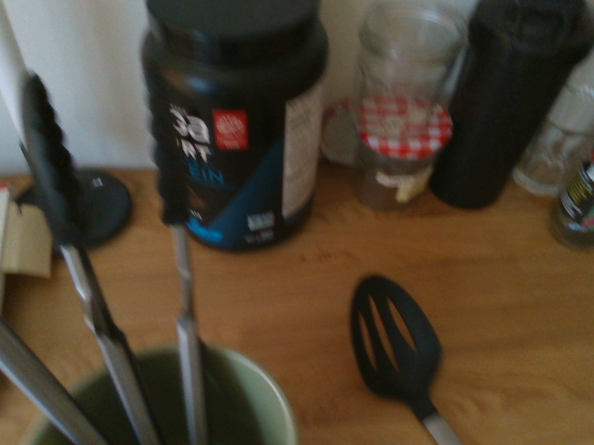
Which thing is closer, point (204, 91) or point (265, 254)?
point (204, 91)

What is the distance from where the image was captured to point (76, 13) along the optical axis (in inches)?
17.77

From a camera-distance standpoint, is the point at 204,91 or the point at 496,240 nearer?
the point at 204,91

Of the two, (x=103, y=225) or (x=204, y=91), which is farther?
(x=103, y=225)

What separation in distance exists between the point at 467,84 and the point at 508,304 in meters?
0.19

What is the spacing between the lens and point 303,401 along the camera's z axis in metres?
0.43

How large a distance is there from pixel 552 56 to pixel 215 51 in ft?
0.83

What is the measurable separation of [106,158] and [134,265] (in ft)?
0.48

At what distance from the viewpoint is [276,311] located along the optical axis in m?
0.47

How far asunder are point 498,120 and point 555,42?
76 mm

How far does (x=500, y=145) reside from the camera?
0.49 metres

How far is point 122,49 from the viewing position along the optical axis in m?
0.48

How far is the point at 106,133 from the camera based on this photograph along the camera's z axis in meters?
0.56

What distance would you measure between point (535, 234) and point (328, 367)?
240mm

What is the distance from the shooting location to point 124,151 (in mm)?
575

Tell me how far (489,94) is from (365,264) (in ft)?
0.58

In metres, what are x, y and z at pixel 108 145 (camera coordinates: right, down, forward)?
(-0.189, -0.079, 0.568)

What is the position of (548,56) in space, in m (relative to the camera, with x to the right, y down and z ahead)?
(0.189, -0.126, 0.426)

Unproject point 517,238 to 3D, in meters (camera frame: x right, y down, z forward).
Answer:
(0.204, 0.014, 0.523)

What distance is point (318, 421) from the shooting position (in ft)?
1.37

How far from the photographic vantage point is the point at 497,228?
53.1cm
